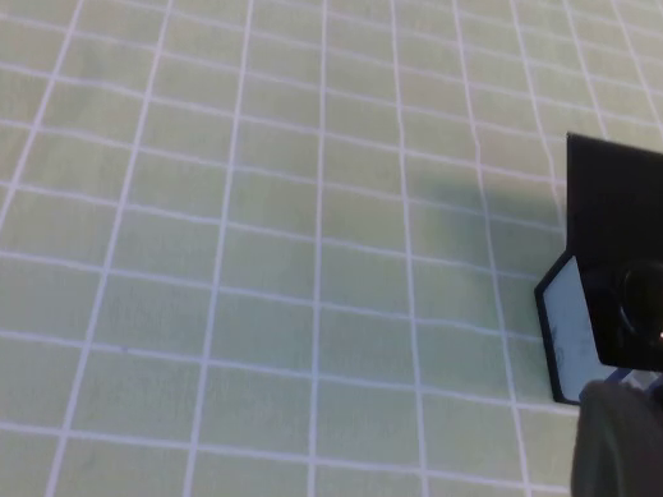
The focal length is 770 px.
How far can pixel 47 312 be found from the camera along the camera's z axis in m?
0.33

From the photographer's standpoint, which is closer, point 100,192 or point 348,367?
point 348,367

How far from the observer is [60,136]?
395 mm

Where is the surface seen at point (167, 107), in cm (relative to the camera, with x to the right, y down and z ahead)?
(-8.9, -7.6, 42.6)

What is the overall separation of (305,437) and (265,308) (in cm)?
6.6

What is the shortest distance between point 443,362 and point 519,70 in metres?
0.25

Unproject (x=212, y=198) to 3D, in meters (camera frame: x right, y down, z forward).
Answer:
(-0.060, -0.025, 0.393)

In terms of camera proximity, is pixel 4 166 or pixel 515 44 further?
pixel 515 44

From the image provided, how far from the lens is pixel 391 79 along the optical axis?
49.1 cm

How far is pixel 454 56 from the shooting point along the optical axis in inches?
20.58

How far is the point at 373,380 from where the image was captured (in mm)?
347

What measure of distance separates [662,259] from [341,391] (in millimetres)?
165

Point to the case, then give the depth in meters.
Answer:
(659, 203), 0.380 meters

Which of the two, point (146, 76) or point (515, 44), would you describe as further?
point (515, 44)

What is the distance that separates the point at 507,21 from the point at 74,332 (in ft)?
1.28

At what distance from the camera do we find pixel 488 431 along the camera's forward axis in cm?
34.4

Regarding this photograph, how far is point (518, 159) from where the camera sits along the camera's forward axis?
0.47 meters

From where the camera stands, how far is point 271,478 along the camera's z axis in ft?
1.01
